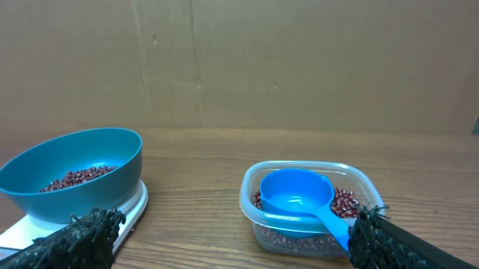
[INFO] the bowl near <100, 146> distance (gripper tips): 38.0 centimeters
[INFO] TCP lateral offset to the small blue scoop: Right: 8.0 centimeters
[INFO] left or right from the gripper to the scale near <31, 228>: Left
[INFO] forward gap from fingertips along the tool axis to the scale: 15.7 centimeters
